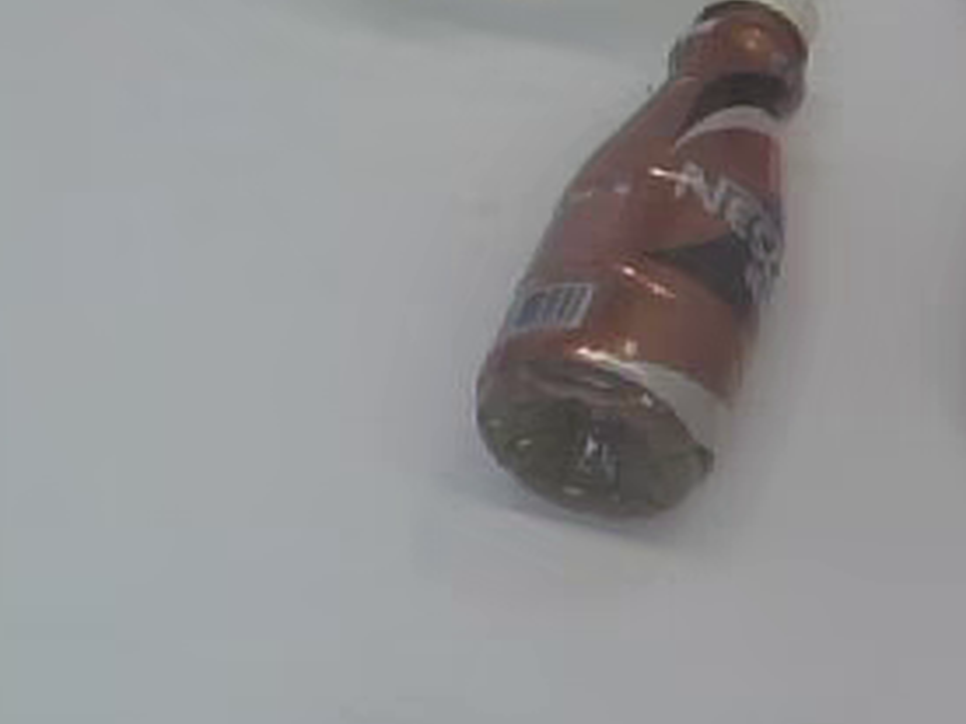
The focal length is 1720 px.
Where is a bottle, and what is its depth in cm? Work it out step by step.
Pixel: (652, 285)
Edge pixels: (554, 211), (772, 288)
Apparent size = sqrt((772 - 554)^2 + (288 - 211)^2) = 231 px
Physical size: about 5.6 cm
Depth = focal length * physical size / apparent size = 1720 * 5.6 / 231 = 41.7 cm
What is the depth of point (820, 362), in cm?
44.8
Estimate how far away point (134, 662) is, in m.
0.403
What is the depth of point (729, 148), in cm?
42.3
